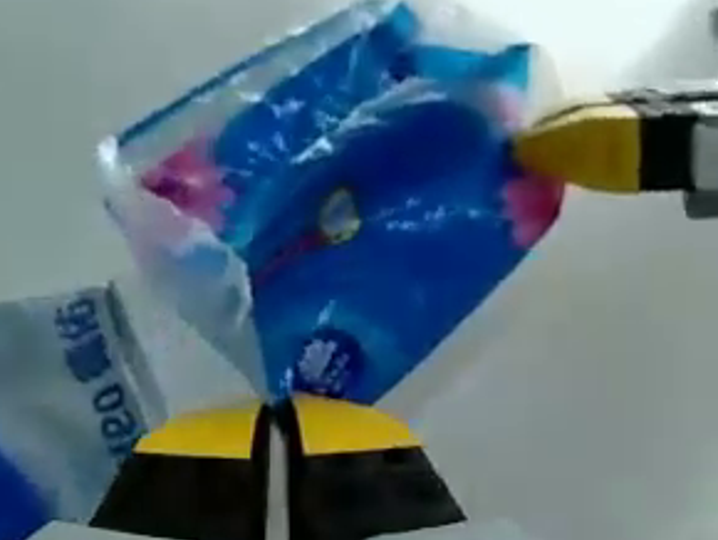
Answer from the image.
What's the distance between the spot at x=649, y=395 and the spot at x=132, y=444?
[A] 0.246 metres
[B] 0.401 metres
[C] 0.093 metres
[D] 0.151 metres
Answer: A
What's the distance between the spot at x=350, y=442 and the spot at x=506, y=152?
[A] 0.040 metres
[B] 0.103 metres
[C] 0.064 metres
[D] 0.164 metres
Answer: B
What's the distance between the spot at x=585, y=48 and the spot at x=68, y=231?
[A] 0.815 metres
[B] 0.443 metres
[C] 1.500 metres
[D] 0.240 metres
Answer: B
depth of the spot at x=350, y=442
[A] 0.162 metres
[B] 0.097 metres
[C] 0.268 metres
[D] 0.059 metres
Answer: B
